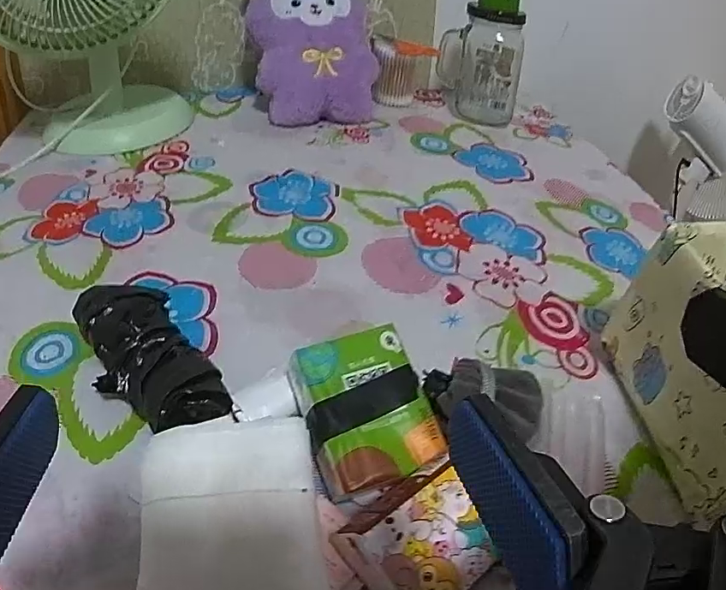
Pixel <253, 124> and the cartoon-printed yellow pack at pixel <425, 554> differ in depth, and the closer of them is the cartoon-printed yellow pack at pixel <425, 554>.
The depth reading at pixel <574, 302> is 14.3 inches.
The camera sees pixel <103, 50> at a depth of 16.1 inches.
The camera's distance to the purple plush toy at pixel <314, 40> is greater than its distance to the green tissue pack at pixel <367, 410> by 11.2 inches.
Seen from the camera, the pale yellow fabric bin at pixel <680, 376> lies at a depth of 9.6 inches.
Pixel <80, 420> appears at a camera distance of 9.5 inches.
